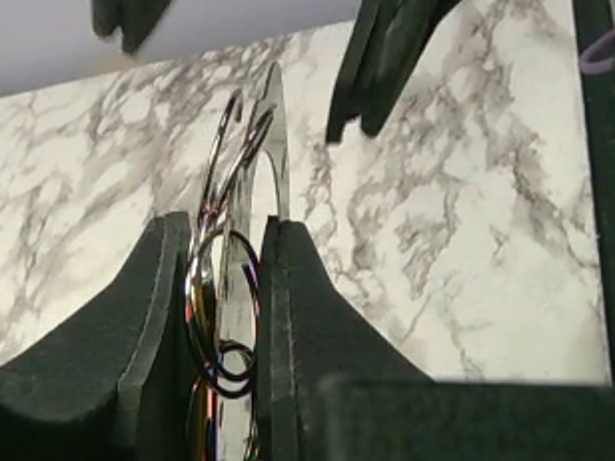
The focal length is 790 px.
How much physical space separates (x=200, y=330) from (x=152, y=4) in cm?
4.8

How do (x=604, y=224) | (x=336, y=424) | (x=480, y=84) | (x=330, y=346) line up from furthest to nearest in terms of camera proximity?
(x=480, y=84)
(x=604, y=224)
(x=330, y=346)
(x=336, y=424)

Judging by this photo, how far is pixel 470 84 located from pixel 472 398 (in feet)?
2.060

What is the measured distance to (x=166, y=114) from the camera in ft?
2.532

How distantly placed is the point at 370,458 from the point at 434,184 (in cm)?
55.7

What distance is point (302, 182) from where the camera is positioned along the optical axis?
0.635m

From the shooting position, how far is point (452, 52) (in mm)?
668

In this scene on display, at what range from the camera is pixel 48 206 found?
2.445ft

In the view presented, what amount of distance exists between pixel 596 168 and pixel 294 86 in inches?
11.46

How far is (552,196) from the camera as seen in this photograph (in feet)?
1.758

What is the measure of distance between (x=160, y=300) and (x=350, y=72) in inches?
1.53

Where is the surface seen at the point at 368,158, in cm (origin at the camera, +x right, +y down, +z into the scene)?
(4.8, -5.8, 62.3)

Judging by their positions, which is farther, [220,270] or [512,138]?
[512,138]

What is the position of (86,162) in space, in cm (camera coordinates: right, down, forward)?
(-22.0, -6.8, 76.8)

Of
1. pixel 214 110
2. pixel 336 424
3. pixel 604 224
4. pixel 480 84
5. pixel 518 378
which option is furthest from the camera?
pixel 214 110

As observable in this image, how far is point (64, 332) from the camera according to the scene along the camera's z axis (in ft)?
0.297

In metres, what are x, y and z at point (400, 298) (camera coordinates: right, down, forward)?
(0.061, 0.044, 0.529)

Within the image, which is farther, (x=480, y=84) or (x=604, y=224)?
(x=480, y=84)

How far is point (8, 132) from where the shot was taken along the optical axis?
86.8 centimetres

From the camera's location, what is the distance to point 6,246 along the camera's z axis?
72.6 cm

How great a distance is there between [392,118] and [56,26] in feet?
1.449

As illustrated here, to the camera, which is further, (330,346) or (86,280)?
(86,280)

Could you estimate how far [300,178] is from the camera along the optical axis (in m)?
0.639
